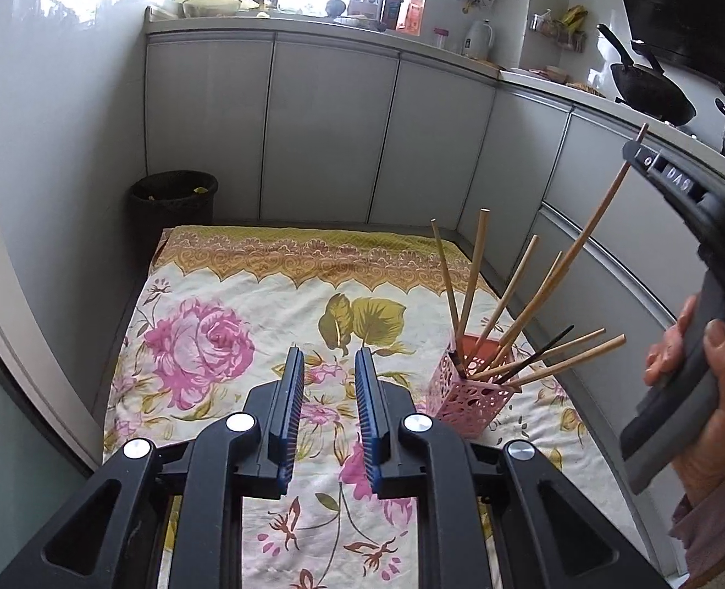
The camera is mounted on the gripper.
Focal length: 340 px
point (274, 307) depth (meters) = 0.472
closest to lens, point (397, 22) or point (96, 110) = point (96, 110)
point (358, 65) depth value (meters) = 0.878
